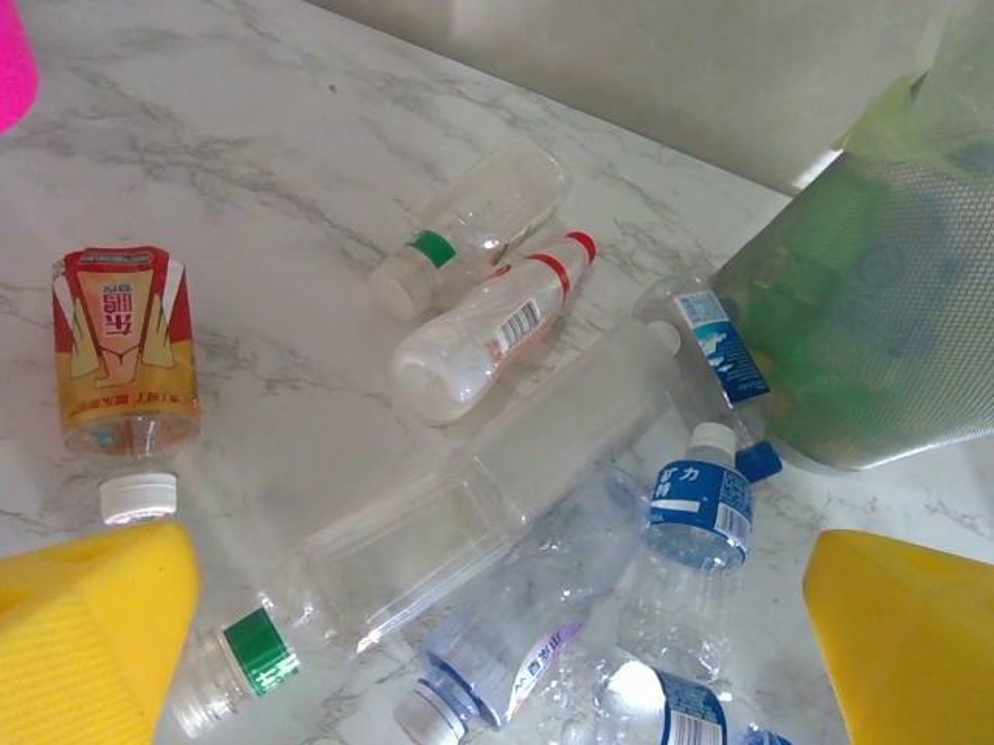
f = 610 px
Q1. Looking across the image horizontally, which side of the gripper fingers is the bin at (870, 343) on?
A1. right

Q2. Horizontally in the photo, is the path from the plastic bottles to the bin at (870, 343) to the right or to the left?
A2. right

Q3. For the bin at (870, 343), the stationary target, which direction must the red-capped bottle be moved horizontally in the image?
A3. right

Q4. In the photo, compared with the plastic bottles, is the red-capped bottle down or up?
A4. up

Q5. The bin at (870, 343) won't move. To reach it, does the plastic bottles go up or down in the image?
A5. up

